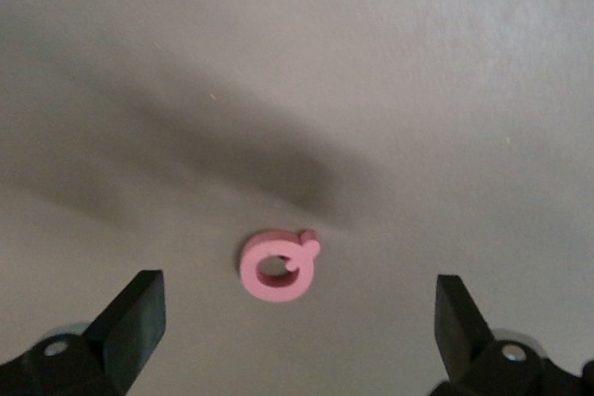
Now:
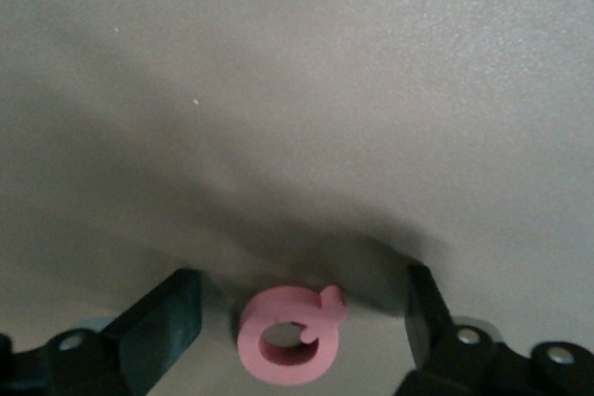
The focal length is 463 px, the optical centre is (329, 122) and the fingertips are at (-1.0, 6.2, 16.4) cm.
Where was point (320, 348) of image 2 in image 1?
[301, 275]
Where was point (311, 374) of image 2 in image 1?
[295, 292]
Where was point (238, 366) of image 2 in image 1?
[240, 286]
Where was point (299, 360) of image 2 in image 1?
[285, 283]
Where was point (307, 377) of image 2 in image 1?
[293, 295]
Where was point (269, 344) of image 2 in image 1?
[261, 272]
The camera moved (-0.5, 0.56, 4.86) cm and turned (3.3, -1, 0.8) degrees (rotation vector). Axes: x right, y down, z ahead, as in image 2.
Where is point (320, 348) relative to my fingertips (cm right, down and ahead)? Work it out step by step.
Same point in image 1: (301, 275)
Lens distortion: small
With the camera's turn undone = (301, 275) rotated by (-3.3, 1, -0.8) degrees = (311, 305)
Shift in y = 305 - 348 = -43 px
Pixels from centre = 305 - 122 = 183 px
Depth = (focal length * move down - pixels from centre * move ahead) / shift = (463 * 0.56 - 183 * 4.86) / (-43) = (259.28 - 889.38) / (-43) = -630.1 / (-43) = 14.7 cm
Right of the camera = (x - centre x) * depth / focal length = (320 - 329) * 14.7 / 463 = -0.3 cm
Down from the camera = (y - centre y) * depth / focal length = (348 - 122) * 14.7 / 463 = 7.2 cm
Offset = (right, down, depth) - fingertips = (-0.3, 7.2, 14.7) - (-1.0, 6.2, 16.4) = (0.7, 1.0, -1.7) cm
Between the fingers? yes
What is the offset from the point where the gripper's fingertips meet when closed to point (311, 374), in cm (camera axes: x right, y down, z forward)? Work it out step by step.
Same point in image 1: (295, 292)
Lens distortion: small
With the camera's turn undone = (295, 292) rotated by (-3.3, 1, -0.8) degrees = (305, 323)
Shift in y = 323 - 374 = -51 px
Pixels from centre = 323 - 122 = 201 px
Depth = (focal length * move down - pixels from centre * move ahead) / shift = (463 * 0.56 - 201 * 4.86) / (-51) = (259.28 - 976.86) / (-51) = -717.58 / (-51) = 14.1 cm
Right of the camera = (x - centre x) * depth / focal length = (311 - 329) * 14.1 / 463 = -0.5 cm
Down from the camera = (y - centre y) * depth / focal length = (374 - 122) * 14.1 / 463 = 7.7 cm
Offset = (right, down, depth) - fingertips = (-0.5, 7.7, 14.1) - (-1.0, 6.2, 16.4) = (0.5, 1.5, -2.3) cm
Between the fingers? maybe
